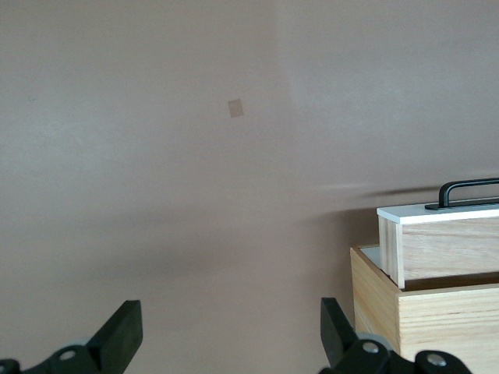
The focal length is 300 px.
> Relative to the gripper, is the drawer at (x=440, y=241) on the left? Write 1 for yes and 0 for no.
0
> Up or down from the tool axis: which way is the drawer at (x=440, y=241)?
down
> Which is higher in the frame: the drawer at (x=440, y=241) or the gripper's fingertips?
the drawer at (x=440, y=241)
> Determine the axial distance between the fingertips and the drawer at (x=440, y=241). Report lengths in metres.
0.255m
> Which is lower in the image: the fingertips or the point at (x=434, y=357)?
the point at (x=434, y=357)
